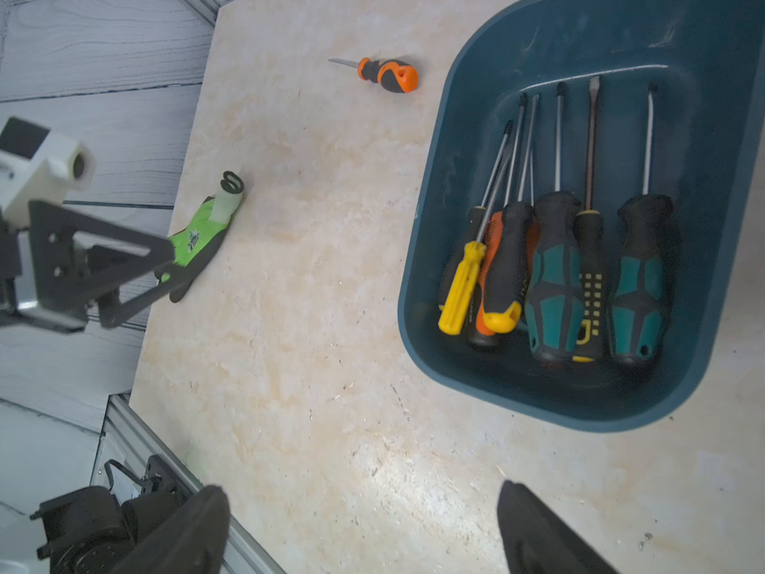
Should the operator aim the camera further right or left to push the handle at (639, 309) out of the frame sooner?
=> left
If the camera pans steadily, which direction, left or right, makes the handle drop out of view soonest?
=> left
